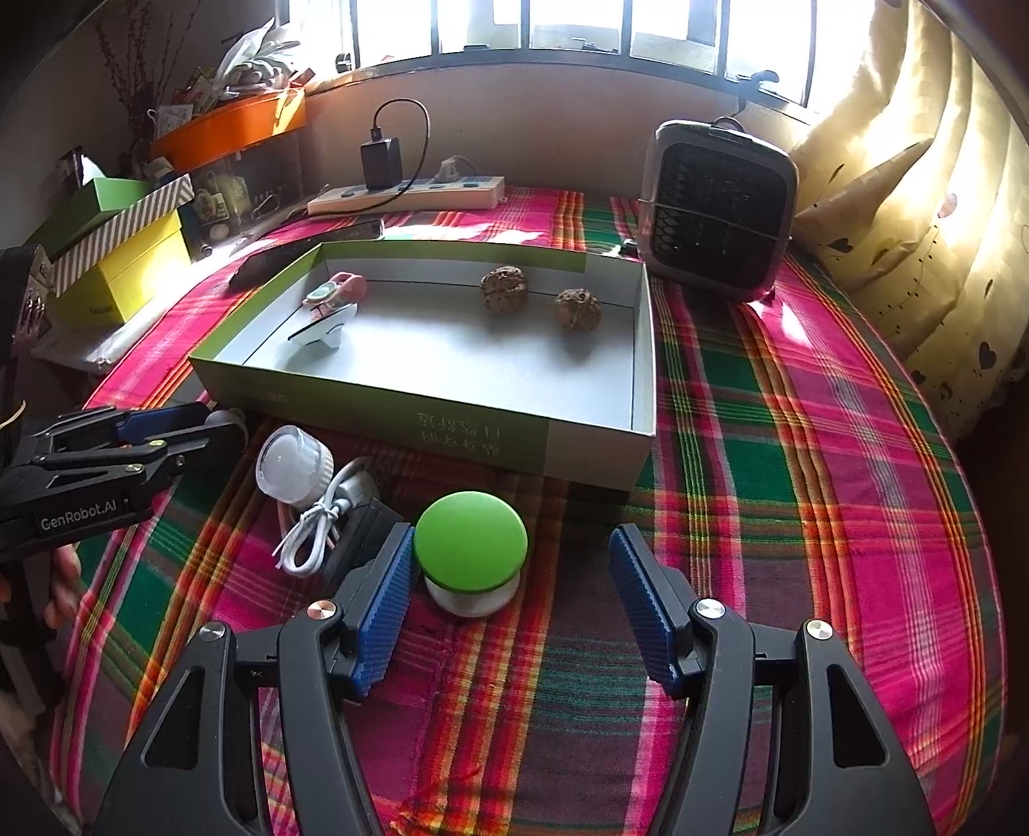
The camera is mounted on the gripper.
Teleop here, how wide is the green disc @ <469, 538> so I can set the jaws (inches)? 1.3
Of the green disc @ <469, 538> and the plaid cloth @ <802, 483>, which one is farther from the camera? plaid cloth
